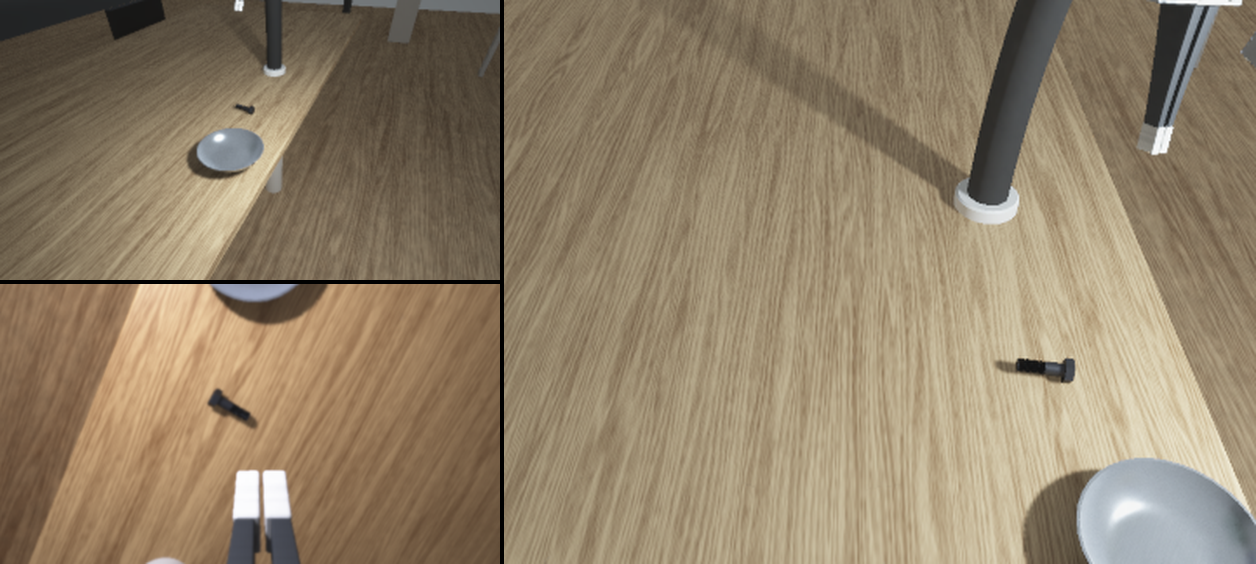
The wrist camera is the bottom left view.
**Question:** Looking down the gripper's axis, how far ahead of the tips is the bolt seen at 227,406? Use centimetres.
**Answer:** 27.6 cm

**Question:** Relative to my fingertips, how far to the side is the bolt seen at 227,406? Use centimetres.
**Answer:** Left by 4.4 cm

